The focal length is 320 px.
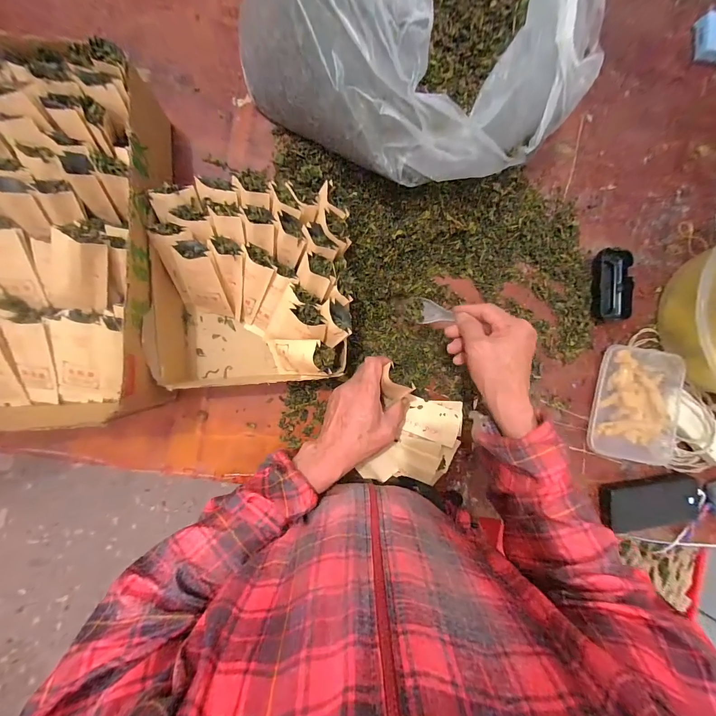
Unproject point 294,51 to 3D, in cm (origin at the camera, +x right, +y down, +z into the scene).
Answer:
(-6.7, -32.2, 33.8)

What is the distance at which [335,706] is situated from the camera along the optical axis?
0.585 ft

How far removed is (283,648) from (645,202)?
2.430 feet

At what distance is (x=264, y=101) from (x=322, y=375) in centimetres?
36.8

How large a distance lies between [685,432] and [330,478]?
1.838 ft

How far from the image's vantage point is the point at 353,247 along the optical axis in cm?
43.6

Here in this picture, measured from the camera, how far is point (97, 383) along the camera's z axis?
41.8 centimetres

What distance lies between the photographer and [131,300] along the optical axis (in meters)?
0.332

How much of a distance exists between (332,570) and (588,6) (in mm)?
646

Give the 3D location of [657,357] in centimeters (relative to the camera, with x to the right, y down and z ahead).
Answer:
(46.4, 0.0, 49.6)

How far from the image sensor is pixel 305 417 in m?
0.467

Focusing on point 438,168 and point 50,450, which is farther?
point 50,450

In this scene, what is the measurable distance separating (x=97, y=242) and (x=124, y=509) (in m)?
1.193

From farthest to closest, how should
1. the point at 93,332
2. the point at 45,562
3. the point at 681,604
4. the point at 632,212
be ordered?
the point at 45,562
the point at 681,604
the point at 632,212
the point at 93,332

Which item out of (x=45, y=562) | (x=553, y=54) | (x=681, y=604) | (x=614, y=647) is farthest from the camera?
(x=45, y=562)

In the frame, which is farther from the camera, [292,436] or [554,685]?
[292,436]

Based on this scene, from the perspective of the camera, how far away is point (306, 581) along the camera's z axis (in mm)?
253

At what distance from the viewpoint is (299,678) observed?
0.635 feet

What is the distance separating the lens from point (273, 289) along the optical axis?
1.299 ft

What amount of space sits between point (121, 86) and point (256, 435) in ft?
1.384

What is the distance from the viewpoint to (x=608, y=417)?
503 millimetres

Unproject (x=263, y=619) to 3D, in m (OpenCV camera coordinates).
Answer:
(-0.071, 0.197, 0.241)

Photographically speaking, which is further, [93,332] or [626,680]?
[93,332]
